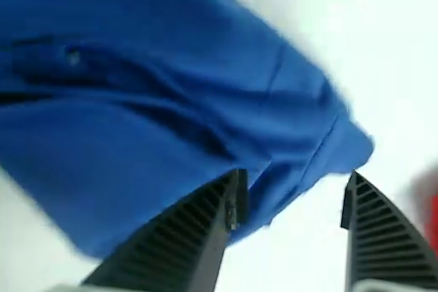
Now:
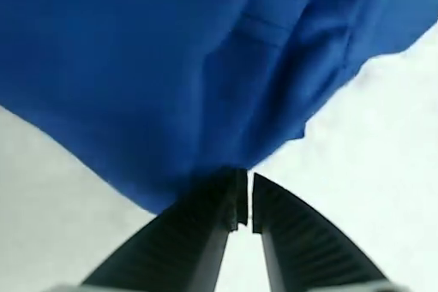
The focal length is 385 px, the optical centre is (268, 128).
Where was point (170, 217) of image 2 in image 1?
on the gripper
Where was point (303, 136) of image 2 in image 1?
[268, 225]
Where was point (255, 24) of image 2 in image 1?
[239, 149]
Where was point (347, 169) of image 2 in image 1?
[300, 249]
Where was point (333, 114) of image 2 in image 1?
[292, 210]
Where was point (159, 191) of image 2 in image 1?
hidden
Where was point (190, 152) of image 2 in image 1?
hidden
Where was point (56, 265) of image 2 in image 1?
out of view
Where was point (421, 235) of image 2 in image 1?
out of view
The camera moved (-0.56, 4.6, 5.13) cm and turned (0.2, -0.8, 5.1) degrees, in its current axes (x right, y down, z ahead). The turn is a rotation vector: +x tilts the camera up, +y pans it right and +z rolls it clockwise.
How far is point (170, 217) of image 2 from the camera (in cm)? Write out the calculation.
Match in image 1: it moves with the camera, so can't triangulate
Depth by eye ≈ 10.4 cm
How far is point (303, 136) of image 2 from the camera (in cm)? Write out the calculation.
Match in image 1: (268, 225)
Lens distortion: small
Without the rotation = (268, 225) rotated by (-0.2, 0.8, -5.1) degrees = (282, 226)
Shift in y = 226 - 136 = 90 px
Pixels from centre = 226 - 128 = 98 px
Depth = (focal length * move down - pixels from centre * move ahead) / shift = (385 * 4.6 - 98 * 5.13) / 90 = (1771 - 502.74) / 90 = 1268.26 / 90 = 14.1 cm
